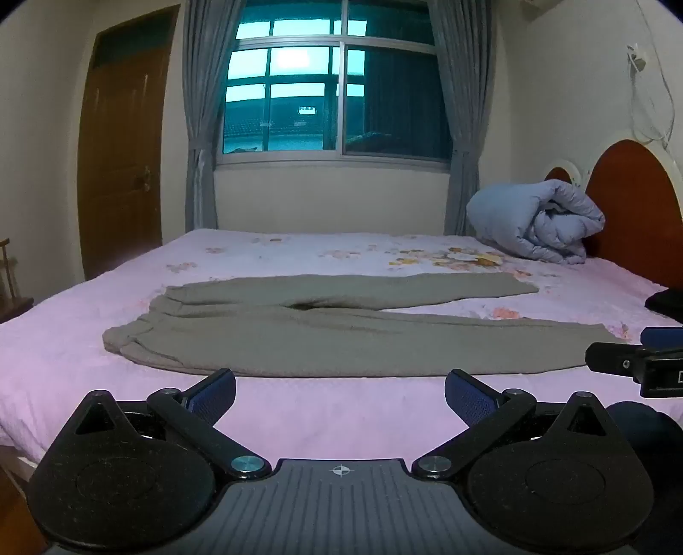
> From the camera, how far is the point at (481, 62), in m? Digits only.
1.649
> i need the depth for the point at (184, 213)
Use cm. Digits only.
187.8
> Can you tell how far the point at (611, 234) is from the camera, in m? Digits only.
1.031
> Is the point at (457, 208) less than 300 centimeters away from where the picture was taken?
yes
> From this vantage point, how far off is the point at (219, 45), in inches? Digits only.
57.7
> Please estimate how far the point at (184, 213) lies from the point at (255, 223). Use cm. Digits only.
49.2
